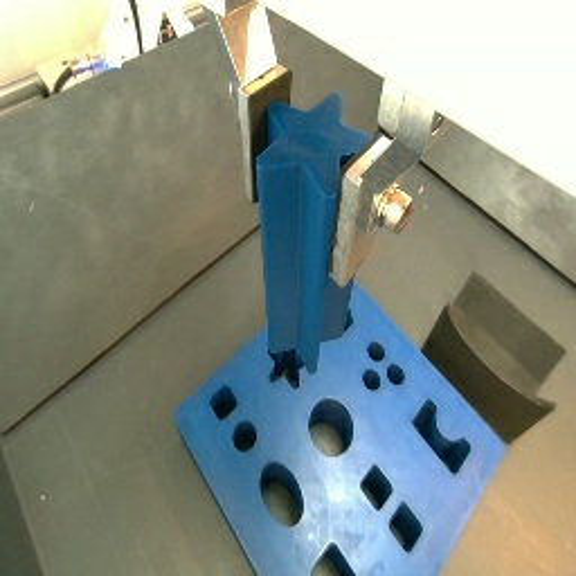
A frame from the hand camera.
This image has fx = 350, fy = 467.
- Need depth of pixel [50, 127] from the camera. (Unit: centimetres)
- I'd estimate 37 cm.
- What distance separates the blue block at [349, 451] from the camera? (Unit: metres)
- Its depth is about 0.32 m.
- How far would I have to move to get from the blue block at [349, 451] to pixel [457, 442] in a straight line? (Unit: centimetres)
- Close to 11 cm.
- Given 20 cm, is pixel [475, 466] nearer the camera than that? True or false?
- False
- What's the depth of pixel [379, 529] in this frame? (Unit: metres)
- The camera is 0.30 m from pixel [379, 529].
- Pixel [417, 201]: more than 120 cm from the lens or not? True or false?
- False
